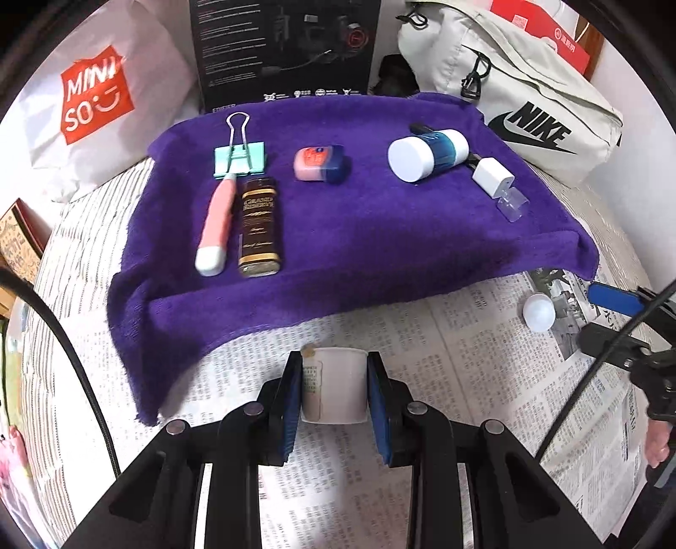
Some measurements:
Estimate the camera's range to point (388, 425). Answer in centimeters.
7.2 cm

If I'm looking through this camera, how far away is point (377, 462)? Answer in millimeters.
105 mm

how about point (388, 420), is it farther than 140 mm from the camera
no

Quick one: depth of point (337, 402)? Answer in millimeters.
97 mm

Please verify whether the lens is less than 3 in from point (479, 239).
no

